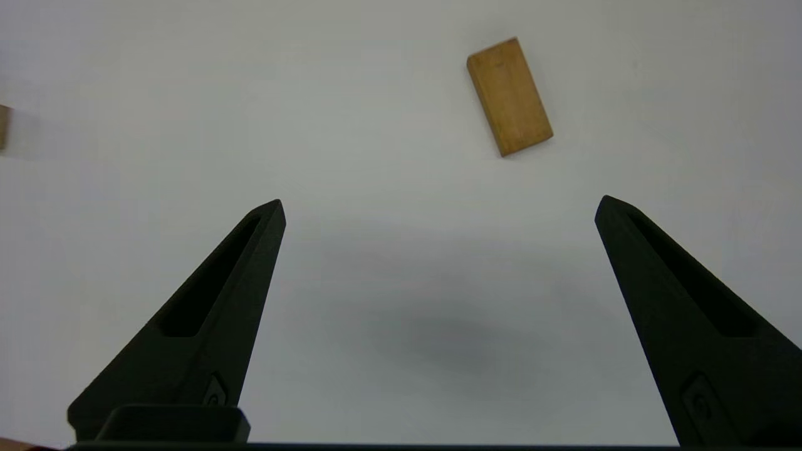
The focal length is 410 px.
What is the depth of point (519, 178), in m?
0.258
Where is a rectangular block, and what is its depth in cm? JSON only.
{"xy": [497, 64], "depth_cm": 24.3}
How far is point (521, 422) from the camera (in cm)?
26.3
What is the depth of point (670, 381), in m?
0.087
